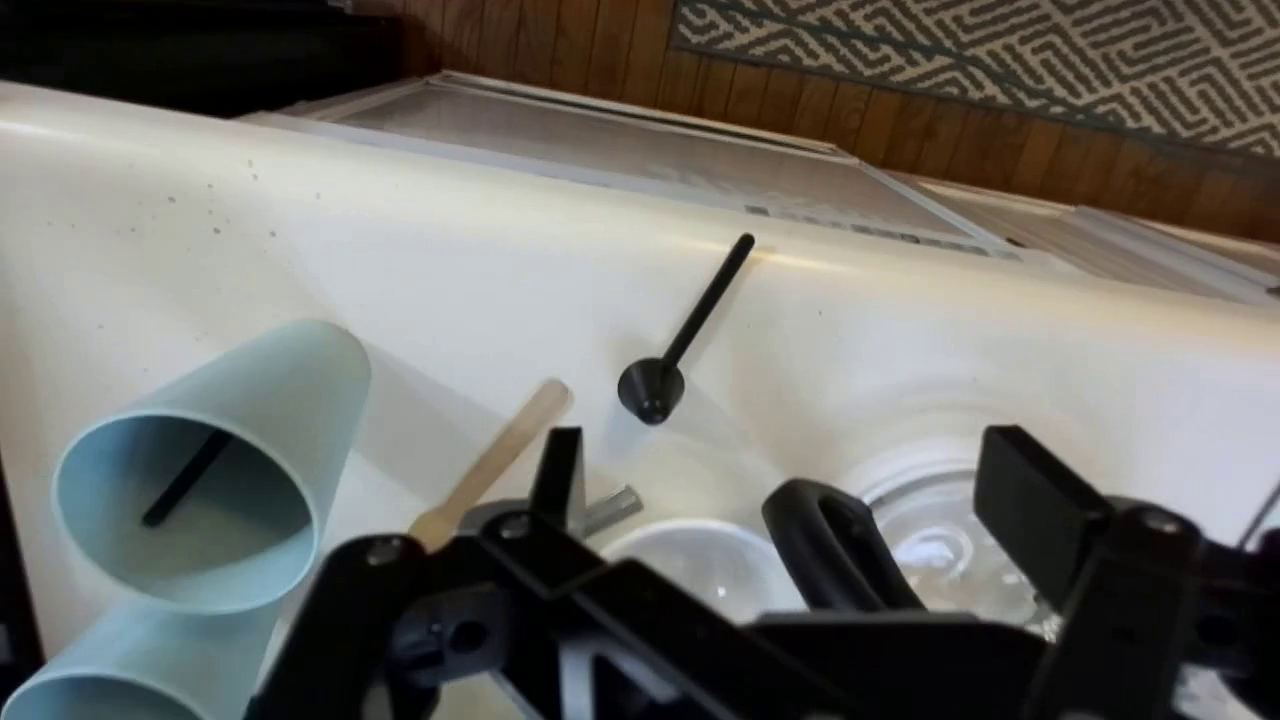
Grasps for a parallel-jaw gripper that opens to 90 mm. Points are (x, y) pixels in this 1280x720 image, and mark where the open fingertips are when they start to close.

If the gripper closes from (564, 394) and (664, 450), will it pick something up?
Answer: No

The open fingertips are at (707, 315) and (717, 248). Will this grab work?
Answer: No

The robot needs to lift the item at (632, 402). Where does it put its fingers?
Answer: [[665, 304], [712, 339]]

